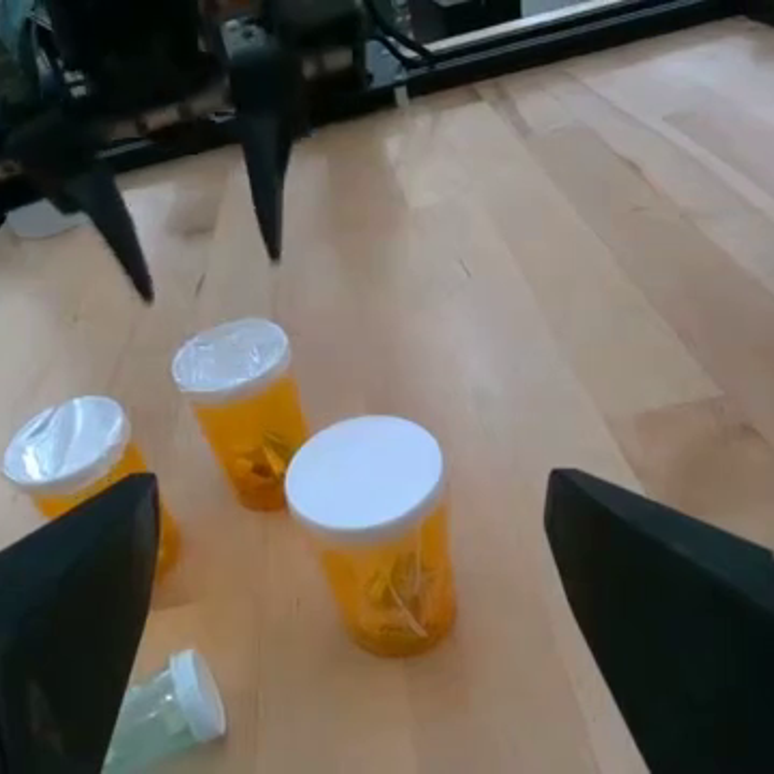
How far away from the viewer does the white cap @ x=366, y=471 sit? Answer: Roughly 194 mm.
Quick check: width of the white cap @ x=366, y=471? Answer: Roughly 45 mm.
